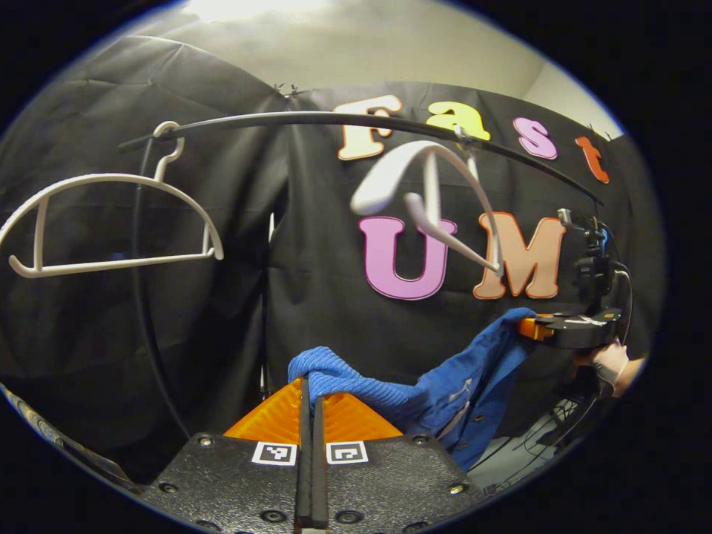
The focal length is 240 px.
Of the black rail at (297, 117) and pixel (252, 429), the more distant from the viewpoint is the black rail at (297, 117).
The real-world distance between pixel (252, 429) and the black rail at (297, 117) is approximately 270 mm.
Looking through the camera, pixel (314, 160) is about 788 mm away.
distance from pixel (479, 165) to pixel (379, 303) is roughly 591 mm
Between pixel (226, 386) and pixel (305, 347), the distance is 319 mm.
